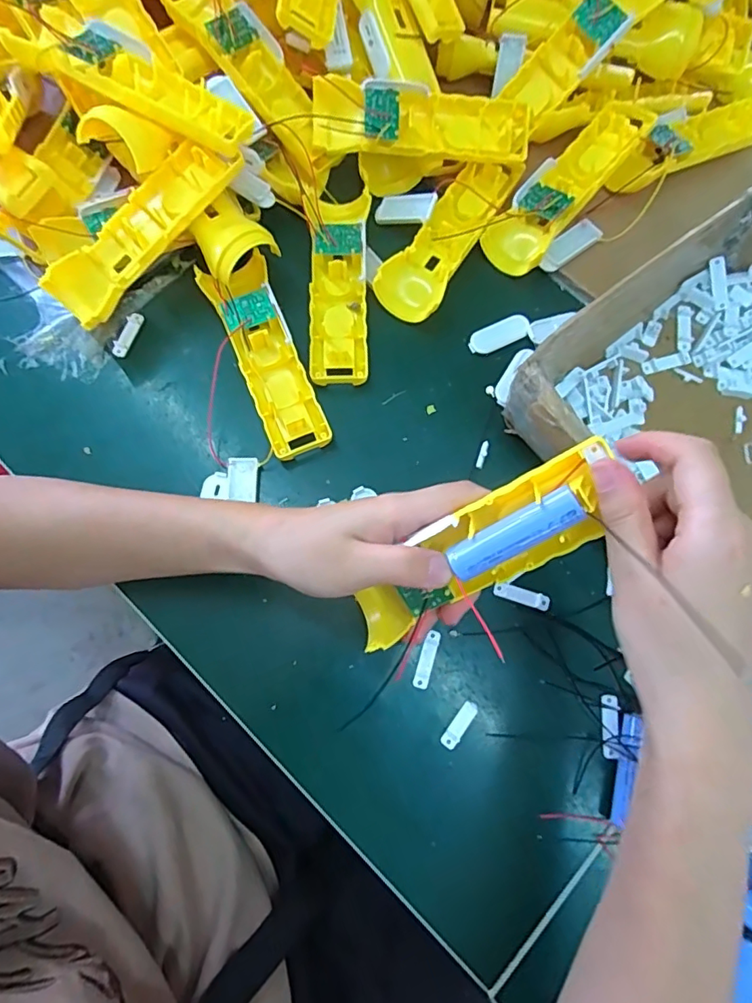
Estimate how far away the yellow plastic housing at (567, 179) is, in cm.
42.7
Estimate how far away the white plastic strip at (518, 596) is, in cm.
35.8
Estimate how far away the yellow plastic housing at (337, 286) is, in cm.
40.6
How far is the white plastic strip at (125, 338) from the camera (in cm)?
41.1
